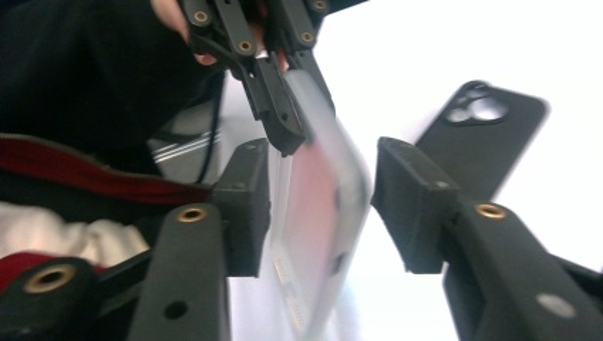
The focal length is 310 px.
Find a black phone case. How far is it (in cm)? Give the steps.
Position in the image: (485, 135)
Opposite edges: (444, 107), (519, 156)
Size in the image = √((519 - 444)² + (156 - 107)²) = 90 px
Physical size ≈ 7.7 cm
Distance = focal length × physical size / size in the image = 310 × 7.7 / 90 = 26.5 cm
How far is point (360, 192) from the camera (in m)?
0.106
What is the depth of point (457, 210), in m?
0.077
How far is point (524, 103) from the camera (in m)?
0.274
